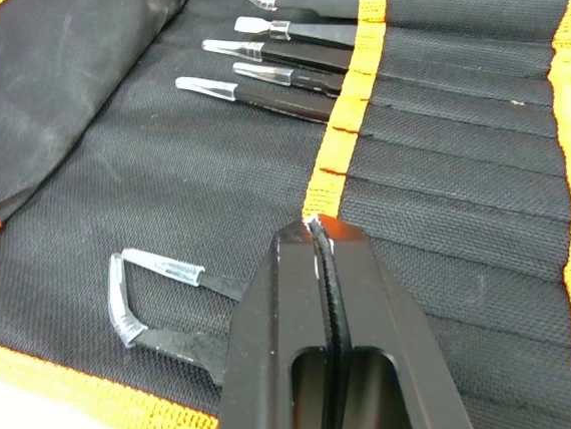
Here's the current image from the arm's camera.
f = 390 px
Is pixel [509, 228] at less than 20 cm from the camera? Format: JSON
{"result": true}
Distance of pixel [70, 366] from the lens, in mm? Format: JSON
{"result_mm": 89}
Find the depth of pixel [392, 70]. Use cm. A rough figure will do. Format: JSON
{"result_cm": 14}
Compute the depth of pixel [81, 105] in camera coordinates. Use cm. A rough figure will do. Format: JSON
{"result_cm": 13}
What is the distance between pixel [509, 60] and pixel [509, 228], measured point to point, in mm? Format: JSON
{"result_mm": 74}
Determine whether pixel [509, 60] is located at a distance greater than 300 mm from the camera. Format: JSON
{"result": false}
